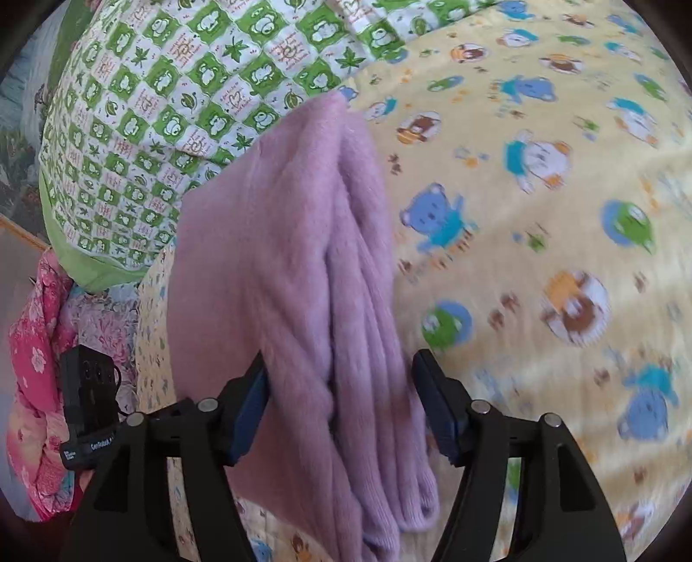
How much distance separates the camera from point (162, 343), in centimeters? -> 34.4 cm
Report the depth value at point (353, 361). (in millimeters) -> 103 mm
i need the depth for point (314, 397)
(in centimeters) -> 9.8 cm
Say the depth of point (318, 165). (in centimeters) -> 12.1 cm
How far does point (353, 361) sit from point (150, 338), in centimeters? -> 46.3 cm
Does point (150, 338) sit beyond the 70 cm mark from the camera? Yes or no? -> no
